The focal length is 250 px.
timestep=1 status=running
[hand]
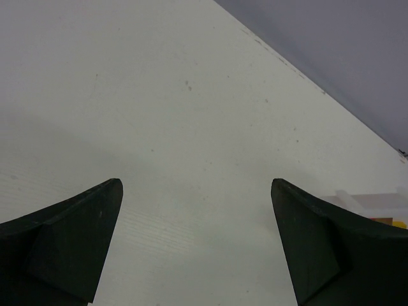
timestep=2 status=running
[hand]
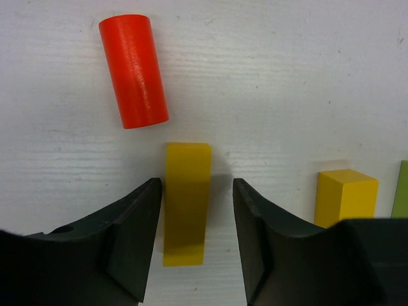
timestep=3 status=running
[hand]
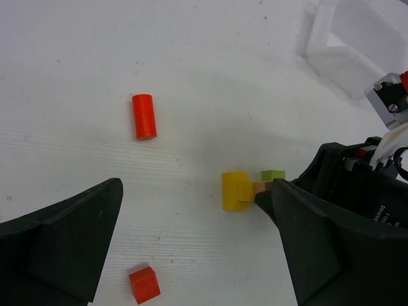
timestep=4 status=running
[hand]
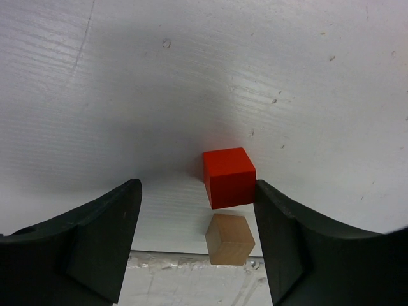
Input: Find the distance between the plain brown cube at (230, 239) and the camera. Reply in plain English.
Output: The camera is separated from the plain brown cube at (230, 239) by 0.162 metres.
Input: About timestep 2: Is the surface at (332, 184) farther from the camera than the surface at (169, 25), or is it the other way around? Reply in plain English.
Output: Depth comparison of the surface at (332, 184) and the surface at (169, 25): the farther is the surface at (332, 184).
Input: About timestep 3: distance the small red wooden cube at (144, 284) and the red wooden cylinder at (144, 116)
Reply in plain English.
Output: Taking depth into account, the small red wooden cube at (144, 284) and the red wooden cylinder at (144, 116) are 0.183 metres apart.
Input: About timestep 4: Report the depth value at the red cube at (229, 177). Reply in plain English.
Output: The range from the camera to the red cube at (229, 177) is 0.132 metres.
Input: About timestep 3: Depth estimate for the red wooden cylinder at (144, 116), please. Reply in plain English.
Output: The red wooden cylinder at (144, 116) appears at a camera distance of 0.286 metres.
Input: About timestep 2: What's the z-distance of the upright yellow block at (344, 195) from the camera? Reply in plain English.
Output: The upright yellow block at (344, 195) has a depth from the camera of 0.148 metres.
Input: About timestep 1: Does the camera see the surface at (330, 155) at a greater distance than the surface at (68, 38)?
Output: yes
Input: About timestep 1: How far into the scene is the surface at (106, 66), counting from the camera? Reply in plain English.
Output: The distance from the camera to the surface at (106, 66) is 0.331 metres.
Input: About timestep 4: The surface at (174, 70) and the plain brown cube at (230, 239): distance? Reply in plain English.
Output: The direct distance between the surface at (174, 70) and the plain brown cube at (230, 239) works out to 0.109 metres.
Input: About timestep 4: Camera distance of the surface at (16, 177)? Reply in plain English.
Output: From where the picture was taken, the surface at (16, 177) is about 0.136 metres away.
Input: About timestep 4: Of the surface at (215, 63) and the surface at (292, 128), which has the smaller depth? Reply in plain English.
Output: Comparing the surface at (215, 63) and the surface at (292, 128), the smaller distance from the camera belongs to the surface at (215, 63).
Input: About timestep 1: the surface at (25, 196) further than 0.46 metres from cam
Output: no
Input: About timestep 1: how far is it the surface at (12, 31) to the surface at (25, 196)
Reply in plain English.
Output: The surface at (12, 31) and the surface at (25, 196) sit about 0.191 metres from each other.
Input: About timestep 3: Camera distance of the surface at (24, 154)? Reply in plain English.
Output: Relative to the camera, the surface at (24, 154) sits at a depth of 0.249 metres.
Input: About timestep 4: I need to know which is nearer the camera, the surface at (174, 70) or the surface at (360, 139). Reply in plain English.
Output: Between the surface at (174, 70) and the surface at (360, 139), the one that comes first in depth is the surface at (174, 70).
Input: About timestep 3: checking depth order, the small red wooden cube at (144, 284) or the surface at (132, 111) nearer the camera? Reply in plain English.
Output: Between the surface at (132, 111) and the small red wooden cube at (144, 284), the nearer to the camera turns out to be the small red wooden cube at (144, 284).
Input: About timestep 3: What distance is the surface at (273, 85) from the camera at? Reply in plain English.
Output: The surface at (273, 85) lies at roughly 0.402 metres from the camera.
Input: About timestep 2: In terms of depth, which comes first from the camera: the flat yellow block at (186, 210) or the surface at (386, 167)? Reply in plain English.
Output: Between the surface at (386, 167) and the flat yellow block at (186, 210), the nearer to the camera turns out to be the flat yellow block at (186, 210).
